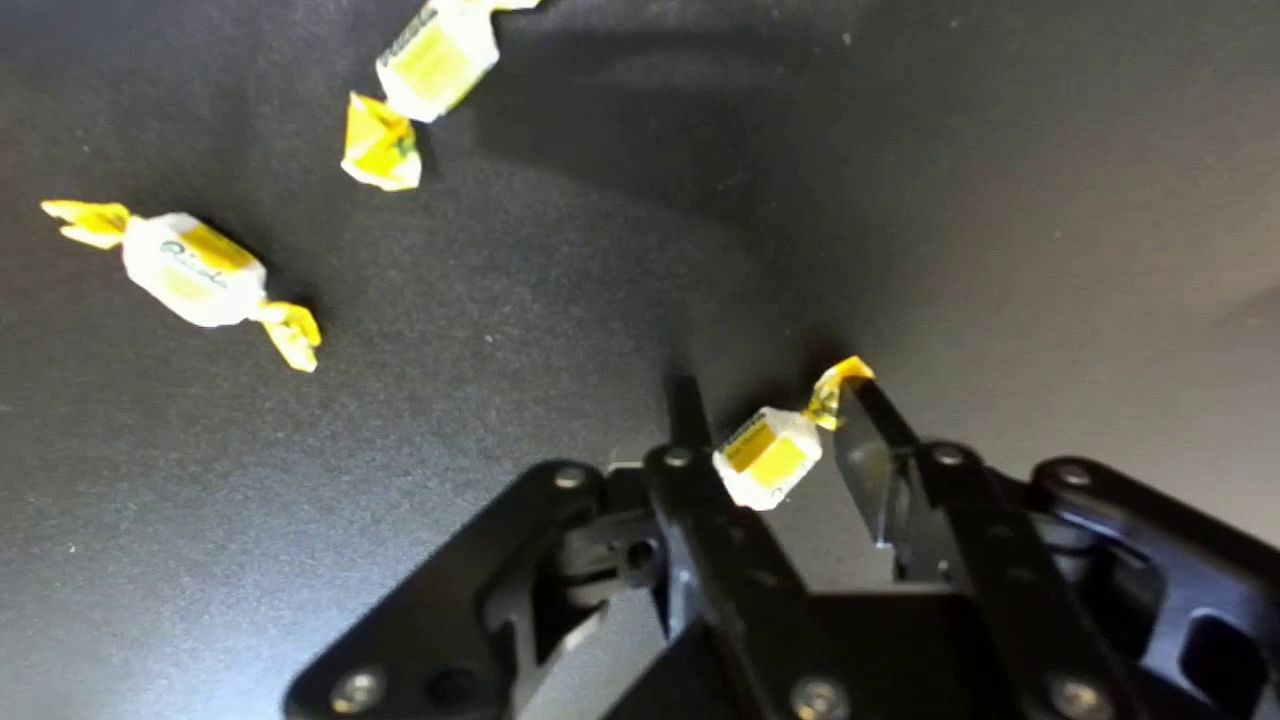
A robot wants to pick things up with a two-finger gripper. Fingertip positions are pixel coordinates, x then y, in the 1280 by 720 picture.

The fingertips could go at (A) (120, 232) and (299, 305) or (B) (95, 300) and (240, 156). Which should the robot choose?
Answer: B

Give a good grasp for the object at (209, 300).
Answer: [[172, 331], [256, 204]]

